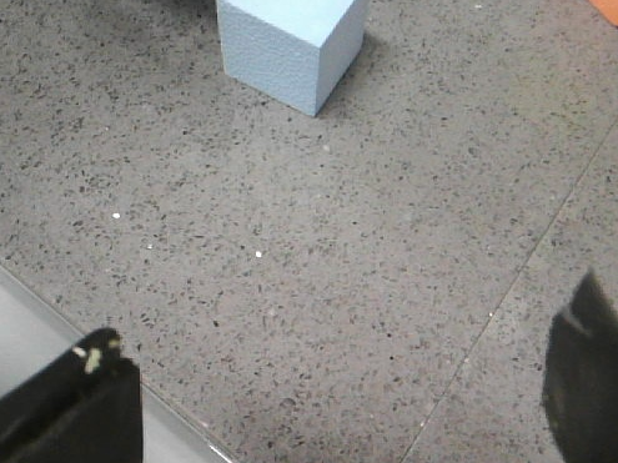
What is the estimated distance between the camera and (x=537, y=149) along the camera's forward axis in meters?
0.343

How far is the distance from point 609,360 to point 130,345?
231 mm

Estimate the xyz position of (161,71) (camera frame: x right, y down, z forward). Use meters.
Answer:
(-0.084, -0.091, 0.349)

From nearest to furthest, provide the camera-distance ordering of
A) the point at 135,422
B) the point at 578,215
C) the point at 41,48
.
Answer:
1. the point at 135,422
2. the point at 578,215
3. the point at 41,48

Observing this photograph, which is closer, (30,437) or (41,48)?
(30,437)

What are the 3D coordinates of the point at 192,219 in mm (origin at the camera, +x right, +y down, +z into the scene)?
(-59, -6, 312)

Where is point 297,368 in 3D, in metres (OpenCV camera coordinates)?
(-0.005, 0.062, 0.284)

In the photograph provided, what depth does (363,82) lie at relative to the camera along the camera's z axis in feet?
1.165

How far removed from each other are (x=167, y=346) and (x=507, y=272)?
16.9cm

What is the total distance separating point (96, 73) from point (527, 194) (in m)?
0.248

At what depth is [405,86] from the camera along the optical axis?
1.167 feet

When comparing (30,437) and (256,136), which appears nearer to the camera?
(30,437)

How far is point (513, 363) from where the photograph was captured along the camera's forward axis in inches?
11.46

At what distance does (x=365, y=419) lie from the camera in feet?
0.908

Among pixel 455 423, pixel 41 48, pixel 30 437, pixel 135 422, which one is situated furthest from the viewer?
pixel 41 48

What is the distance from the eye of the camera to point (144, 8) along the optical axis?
36.8 centimetres

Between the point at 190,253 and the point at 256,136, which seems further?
the point at 256,136

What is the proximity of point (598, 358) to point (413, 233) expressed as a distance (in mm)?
222

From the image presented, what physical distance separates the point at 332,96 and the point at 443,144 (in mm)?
69

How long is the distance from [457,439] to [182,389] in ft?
0.403

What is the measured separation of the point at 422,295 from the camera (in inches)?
11.91

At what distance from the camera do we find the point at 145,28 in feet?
1.188

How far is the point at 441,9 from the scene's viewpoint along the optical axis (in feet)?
1.257
